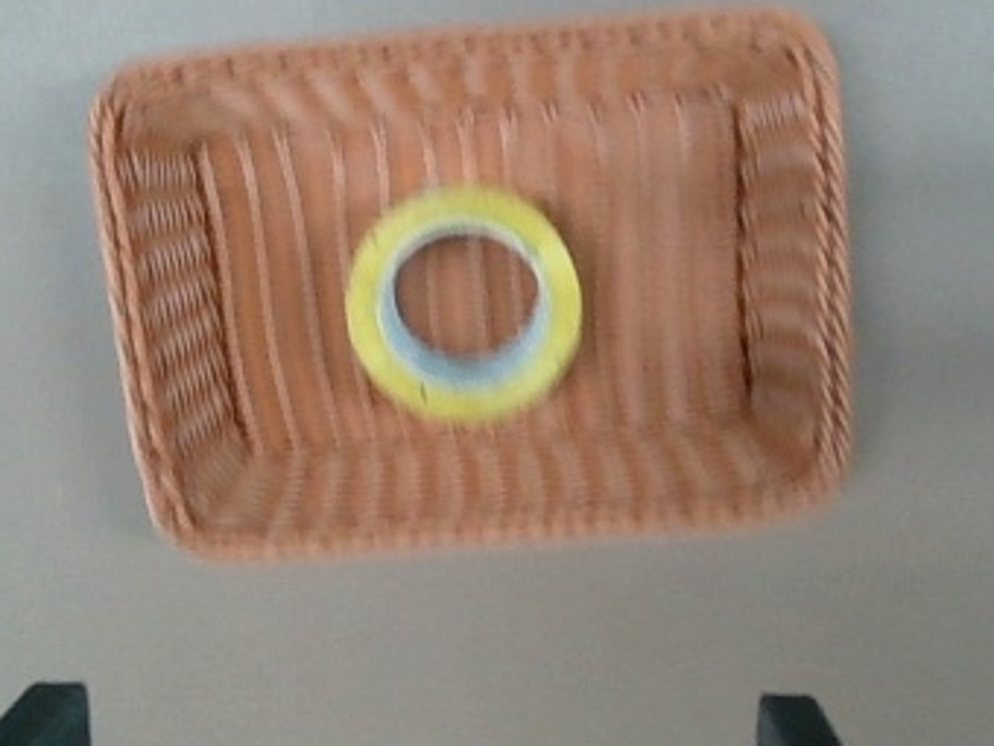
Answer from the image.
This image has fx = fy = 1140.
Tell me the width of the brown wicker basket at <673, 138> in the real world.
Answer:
It's about 24.5 centimeters across.
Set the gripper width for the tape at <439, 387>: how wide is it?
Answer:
My estimate is 11.4 centimeters.
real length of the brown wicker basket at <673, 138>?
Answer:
Somewhere around 34.6 centimeters.
